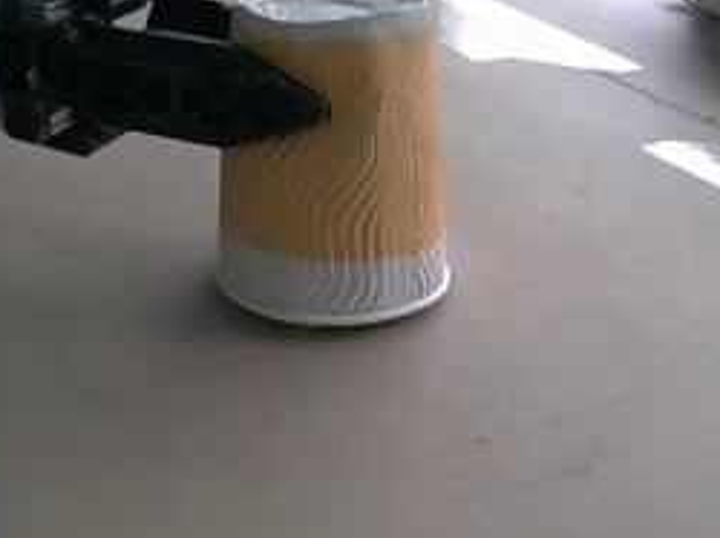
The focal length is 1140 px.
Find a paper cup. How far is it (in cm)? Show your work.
Position in the image: (332, 208)
Edge pixels: (226, 152), (439, 152)
Size in the image = 439 - 226 = 213 px
Physical size ~ 6.2 cm
Distance = focal length * physical size / size in the image = 1140 * 6.2 / 213 = 33.2 cm
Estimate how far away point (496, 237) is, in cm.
36.6
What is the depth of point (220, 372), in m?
0.314
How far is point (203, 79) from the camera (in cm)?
30.8
